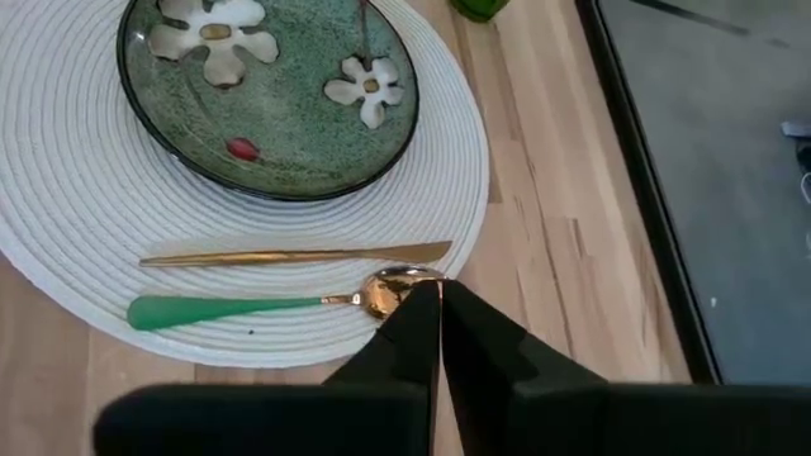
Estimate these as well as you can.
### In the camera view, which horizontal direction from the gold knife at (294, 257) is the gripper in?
right

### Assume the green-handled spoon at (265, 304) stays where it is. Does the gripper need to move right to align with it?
No.

